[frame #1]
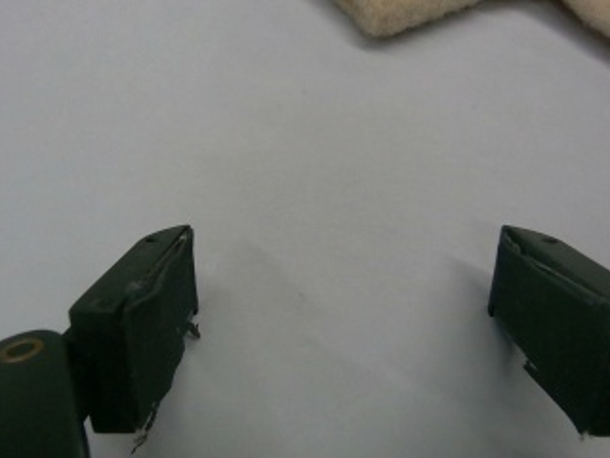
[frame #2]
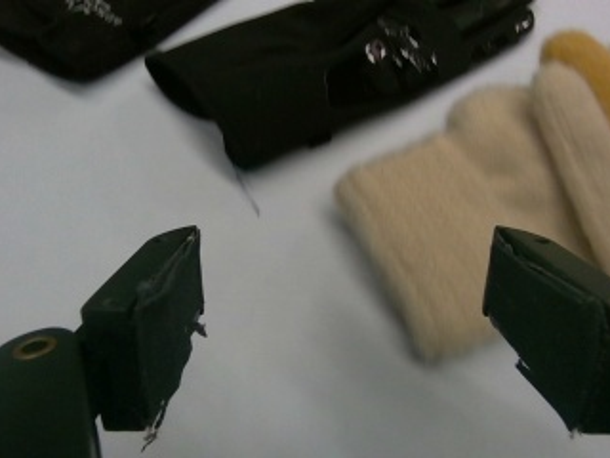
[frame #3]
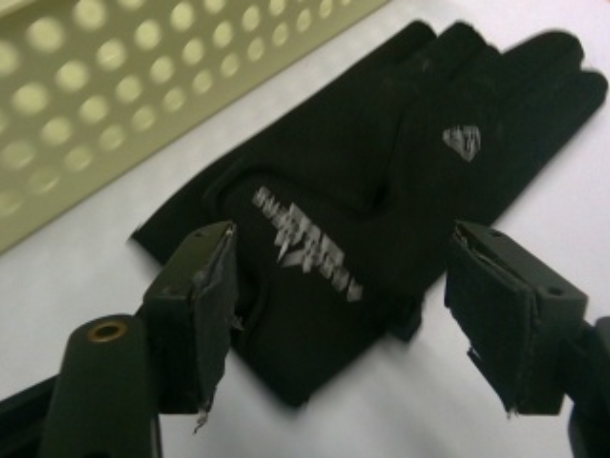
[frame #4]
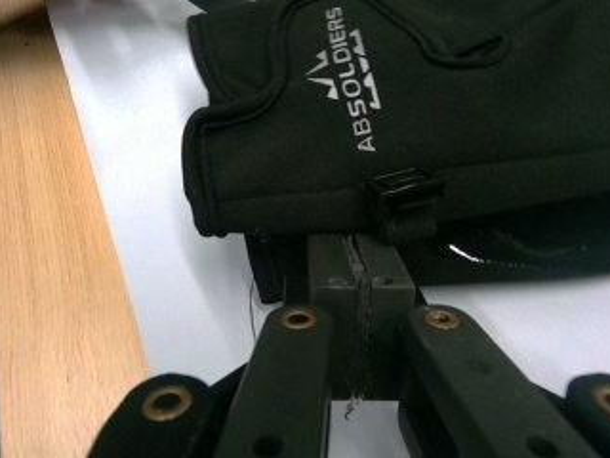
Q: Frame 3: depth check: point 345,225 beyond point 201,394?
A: Yes
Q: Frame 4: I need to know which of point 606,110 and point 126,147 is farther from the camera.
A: Point 126,147
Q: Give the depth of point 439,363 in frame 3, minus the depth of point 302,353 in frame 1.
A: 0.036 m
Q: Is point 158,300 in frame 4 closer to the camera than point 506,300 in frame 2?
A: No
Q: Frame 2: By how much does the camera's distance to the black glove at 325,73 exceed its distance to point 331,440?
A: 0.055 m
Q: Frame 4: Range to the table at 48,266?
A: 0.153 m
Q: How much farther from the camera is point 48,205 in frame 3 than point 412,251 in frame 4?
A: 0.070 m
